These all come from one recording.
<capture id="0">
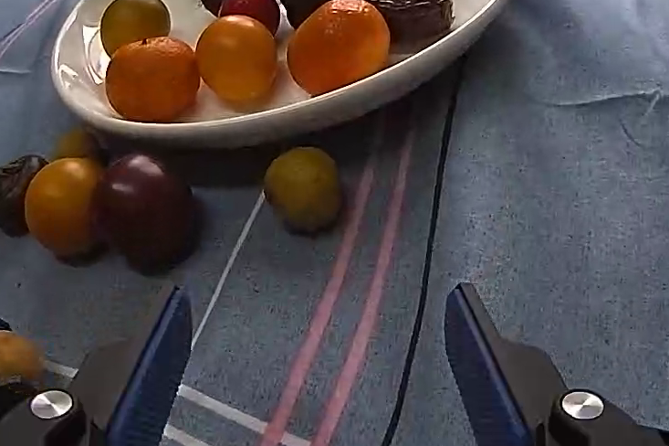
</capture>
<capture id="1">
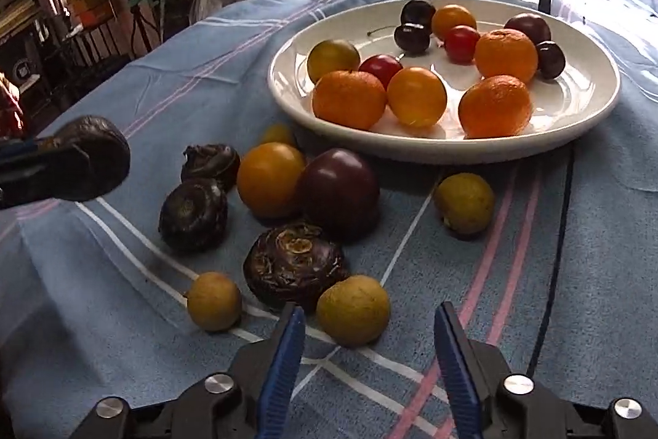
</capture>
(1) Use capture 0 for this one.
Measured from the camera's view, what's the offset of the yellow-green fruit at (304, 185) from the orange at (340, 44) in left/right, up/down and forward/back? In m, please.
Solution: Left by 0.013 m; down by 0.052 m; back by 0.025 m.
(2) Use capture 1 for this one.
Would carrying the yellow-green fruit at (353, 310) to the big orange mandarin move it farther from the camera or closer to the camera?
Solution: Farther.
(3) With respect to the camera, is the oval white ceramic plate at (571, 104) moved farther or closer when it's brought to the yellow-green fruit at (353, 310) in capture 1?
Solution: Closer.
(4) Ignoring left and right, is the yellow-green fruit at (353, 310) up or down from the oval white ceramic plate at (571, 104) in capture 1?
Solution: Down.
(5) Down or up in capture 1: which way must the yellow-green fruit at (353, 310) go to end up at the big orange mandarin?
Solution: Up.
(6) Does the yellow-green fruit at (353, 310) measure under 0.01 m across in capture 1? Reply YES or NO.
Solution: NO.
